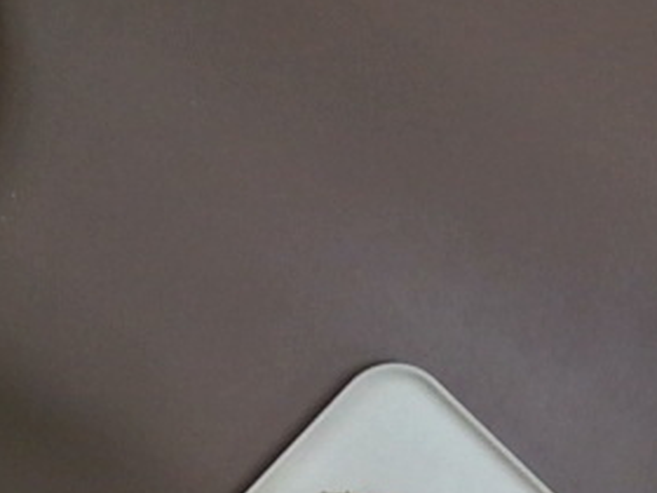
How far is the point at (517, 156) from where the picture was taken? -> About 53 centimeters from the camera.
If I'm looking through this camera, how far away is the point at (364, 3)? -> I'd estimate 53 centimeters.
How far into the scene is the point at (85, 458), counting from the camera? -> About 50 centimeters from the camera.
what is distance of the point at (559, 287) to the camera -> The depth is 52 centimeters.
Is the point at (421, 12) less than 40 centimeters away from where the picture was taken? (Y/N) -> N.
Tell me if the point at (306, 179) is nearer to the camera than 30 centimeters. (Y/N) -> N.
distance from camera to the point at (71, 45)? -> The point at (71, 45) sits about 52 centimeters away.
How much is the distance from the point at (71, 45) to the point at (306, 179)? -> ~15 centimeters
